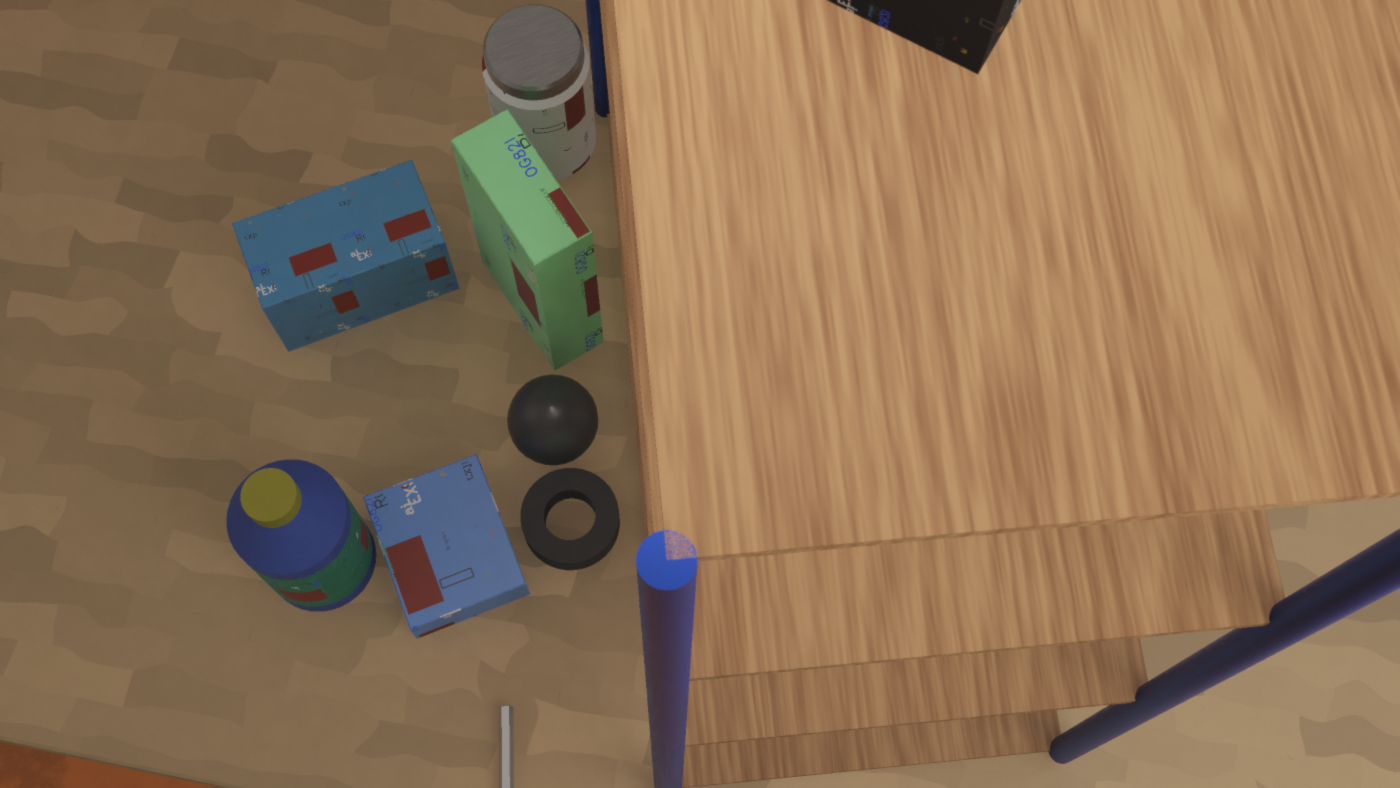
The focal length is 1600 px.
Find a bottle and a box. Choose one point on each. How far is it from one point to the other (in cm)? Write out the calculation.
Bottle: pixel (301, 535), depth ≈ 88.1 cm
Box: pixel (346, 255), depth ≈ 98.5 cm
Difference across the image ≈ 16.3 cm
Depth difference = 98.5 − 88.1 = 10.4 cm
Distance = √(difference across the image² + depth difference²) = √(16.3² + 10.4²) = 19.3 cm
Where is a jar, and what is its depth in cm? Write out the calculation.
Pixel: (542, 83)
Edges: (488, 97), (591, 87)
Size in pixels = √((591 − 488)² + (97 − 87)²) = 103 px
Physical size ≈ 6.4 cm
Depth = focal length × physical size / size in pixels = 1600 × 6.4 / 103 = 99.4 cm
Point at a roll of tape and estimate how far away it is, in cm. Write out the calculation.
Pixel: (557, 492)
Edges: (570, 468), (570, 569)
Size in pixels = 569 − 468 = 101 px
Physical size ≈ 6.4 cm
Depth = focal length × physical size / size in pixels = 1600 × 6.4 / 101 = 101.4 cm
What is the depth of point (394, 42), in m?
1.121
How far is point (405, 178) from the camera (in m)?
1.004
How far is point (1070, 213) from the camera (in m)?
0.458
